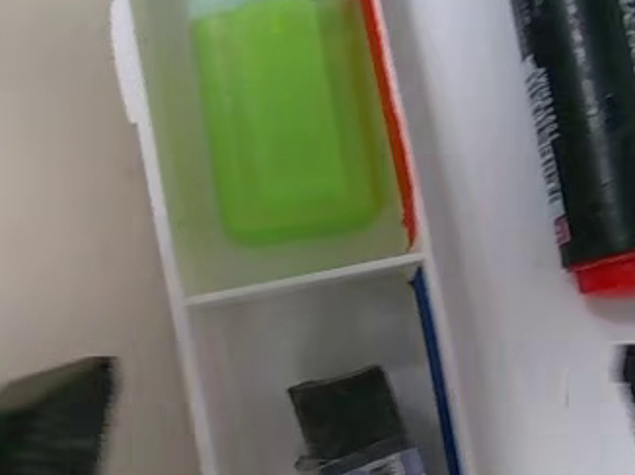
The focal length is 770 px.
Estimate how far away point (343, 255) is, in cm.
12.6
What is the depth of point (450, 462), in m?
0.123
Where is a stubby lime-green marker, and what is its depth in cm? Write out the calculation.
Position in the image: (291, 104)
Edges: (196, 47), (361, 22)
Apparent span = √((361 - 196)² + (47 - 22)²) = 167 px
True span ≈ 2.7 cm
Depth = focal length · true span / apparent span = 770 · 2.7 / 167 = 12.4 cm
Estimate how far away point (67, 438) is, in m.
0.084
